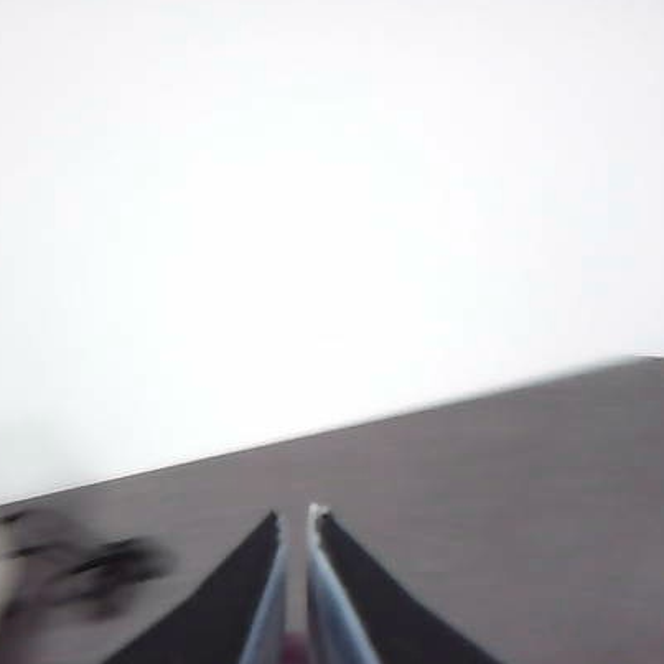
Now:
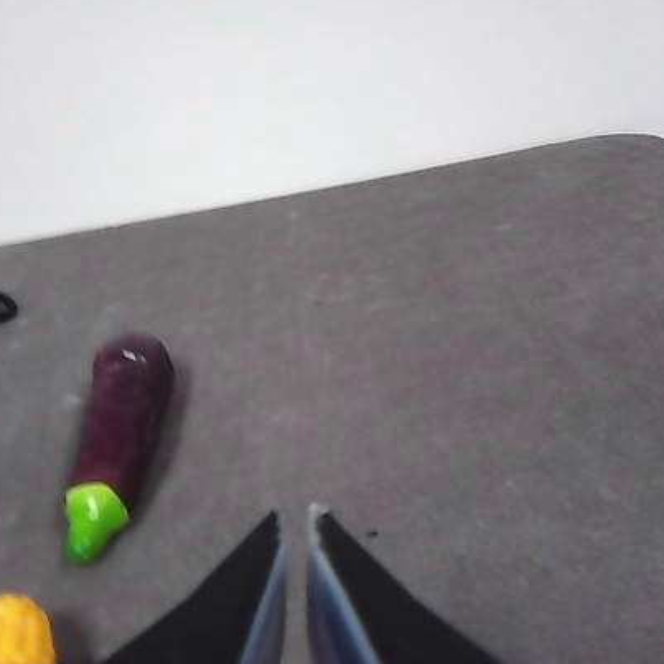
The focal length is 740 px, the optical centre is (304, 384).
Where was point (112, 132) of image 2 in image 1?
[225, 385]
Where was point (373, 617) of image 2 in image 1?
on the gripper
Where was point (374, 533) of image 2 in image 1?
out of view
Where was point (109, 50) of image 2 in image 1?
[223, 326]
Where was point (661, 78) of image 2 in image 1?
out of view
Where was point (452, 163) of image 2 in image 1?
[515, 385]
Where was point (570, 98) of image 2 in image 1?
[619, 329]
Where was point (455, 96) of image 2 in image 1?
[515, 335]
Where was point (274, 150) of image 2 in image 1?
[360, 388]
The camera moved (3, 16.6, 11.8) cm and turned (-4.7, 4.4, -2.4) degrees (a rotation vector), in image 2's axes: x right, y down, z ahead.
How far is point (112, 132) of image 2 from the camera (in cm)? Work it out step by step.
Same point in image 1: (225, 385)
Lens distortion: small
With the camera's turn undone = (225, 385) rotated by (4.7, -4.4, 2.4) degrees = (168, 319)
Parallax in y = 319 − 132 = 187 px
Pixels from centre = 319 − 384 = -65 px
Depth = (focal length × move down − pixels from centre × move ahead) ÷ parallax = (740 × 16.6 − (-65) × 11.8) ÷ 187 = (12284 − (-767)) ÷ 187 = 13051 ÷ 187 = 69.8 cm
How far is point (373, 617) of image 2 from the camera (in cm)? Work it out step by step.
Same point in image 1: it moves with the camera, so can't triangulate
Depth by eye ≈ 9.1 cm
